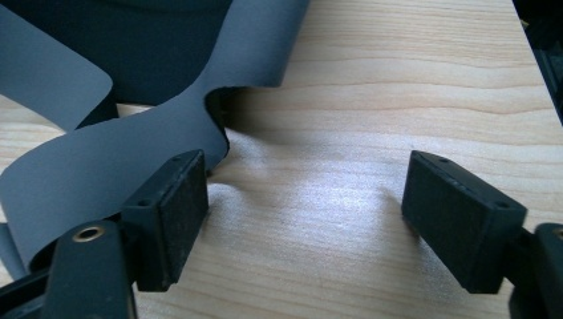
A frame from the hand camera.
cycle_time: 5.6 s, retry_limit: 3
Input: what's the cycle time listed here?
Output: The cycle time is 5.6 s.
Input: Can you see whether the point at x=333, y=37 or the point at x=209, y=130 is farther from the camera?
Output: point at x=333, y=37
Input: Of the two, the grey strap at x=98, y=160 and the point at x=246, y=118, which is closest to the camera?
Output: grey strap at x=98, y=160
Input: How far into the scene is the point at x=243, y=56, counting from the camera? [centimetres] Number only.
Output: 7.1
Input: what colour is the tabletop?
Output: Light wood, pale beige
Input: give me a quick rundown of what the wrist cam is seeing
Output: Two dark gripper fingers reach in from the lower left and lower right, over a light surface with a wood-grain pattern. A curled strip of grey, flexible material lies on the left, next to a darker area at the top. The surface between the fingers is mostly bare.
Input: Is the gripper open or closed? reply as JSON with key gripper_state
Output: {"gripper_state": "open"}
